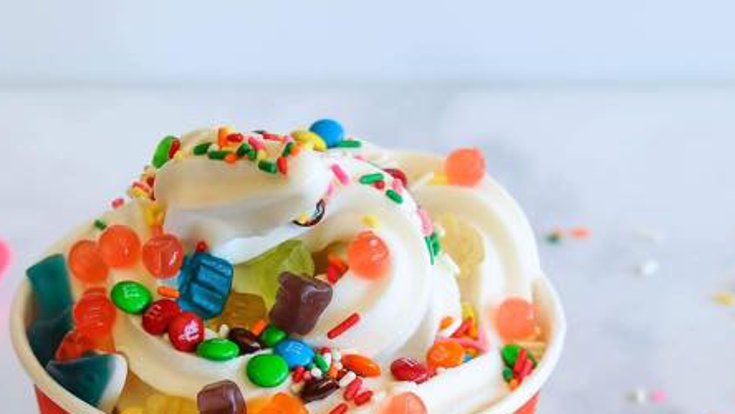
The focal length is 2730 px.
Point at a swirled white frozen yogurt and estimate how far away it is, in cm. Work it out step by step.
Pixel: (295, 293)
Edges: (37, 303), (538, 279)
Size in pixels = √((538 − 37)² + (303 − 279)²) = 502 px
Real size ≈ 8.7 cm
Depth = focal length × real size / size in pixels = 2730 × 8.7 / 502 = 47.3 cm
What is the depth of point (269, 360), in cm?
46.3
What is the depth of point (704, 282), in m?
0.63
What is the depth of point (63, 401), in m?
0.47
